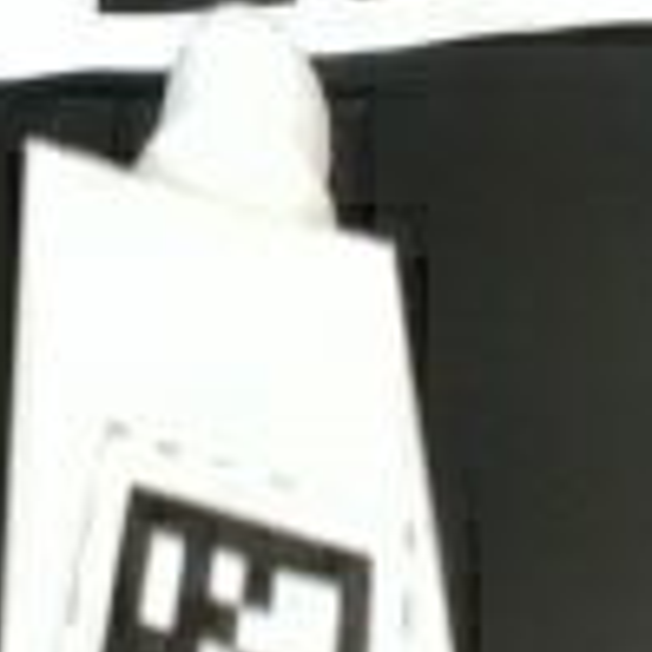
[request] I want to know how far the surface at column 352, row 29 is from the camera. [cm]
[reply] Around 25 cm
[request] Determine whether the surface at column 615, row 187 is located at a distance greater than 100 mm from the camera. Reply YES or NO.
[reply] YES
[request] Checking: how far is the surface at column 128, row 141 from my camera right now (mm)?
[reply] Around 230 mm
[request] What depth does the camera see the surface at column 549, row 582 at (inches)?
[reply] Around 8 in
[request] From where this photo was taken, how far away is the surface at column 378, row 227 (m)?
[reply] Around 0.23 m
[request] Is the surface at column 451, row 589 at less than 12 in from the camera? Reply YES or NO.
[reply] YES
